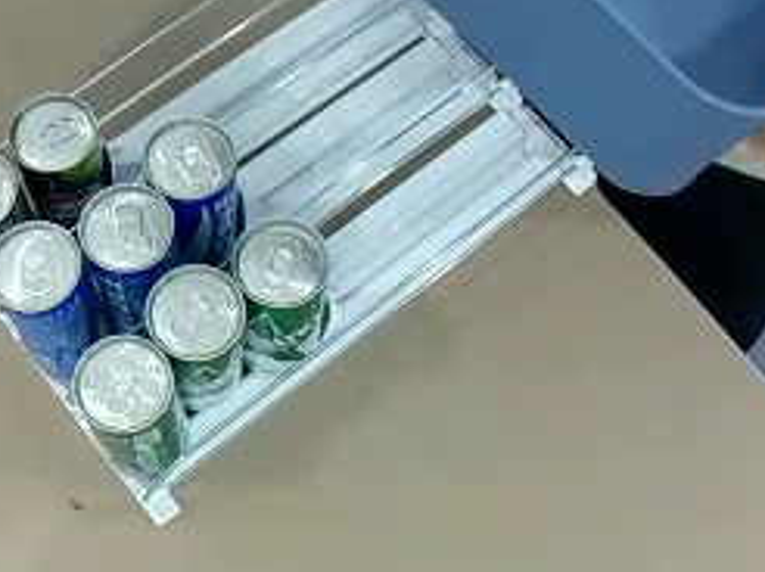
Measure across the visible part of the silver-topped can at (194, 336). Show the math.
Real size: about 4.5 cm
Edges: (165, 351), (242, 312)
Size in pixels = sqrt((242 - 165)^2 + (351 - 312)^2) = 86 px
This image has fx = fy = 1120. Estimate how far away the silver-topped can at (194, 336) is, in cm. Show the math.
Distance from the camera = focal length * real size / size in pixels = 1120 * 4.5 / 86 = 58.6 cm
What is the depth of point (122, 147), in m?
0.75
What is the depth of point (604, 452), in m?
0.70
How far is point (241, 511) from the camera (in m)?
0.69
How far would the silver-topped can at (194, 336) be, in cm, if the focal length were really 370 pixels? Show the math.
Distance from the camera = focal length * real size / size in pixels = 370 * 4.5 / 86 = 19.4 cm
